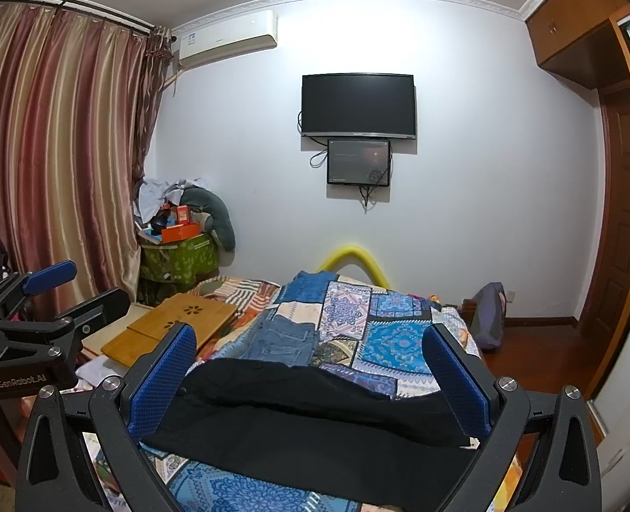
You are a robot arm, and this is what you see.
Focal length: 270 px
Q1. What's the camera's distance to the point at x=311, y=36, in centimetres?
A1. 145.6 cm or so.

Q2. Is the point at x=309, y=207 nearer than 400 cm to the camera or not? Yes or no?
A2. Yes.

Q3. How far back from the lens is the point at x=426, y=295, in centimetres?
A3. Its depth is about 179.6 cm.

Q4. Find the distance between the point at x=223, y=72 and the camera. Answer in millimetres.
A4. About 1668 mm.

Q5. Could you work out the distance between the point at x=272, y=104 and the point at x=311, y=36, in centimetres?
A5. My estimate is 60.6 cm.

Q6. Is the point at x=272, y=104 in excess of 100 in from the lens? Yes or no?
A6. No.

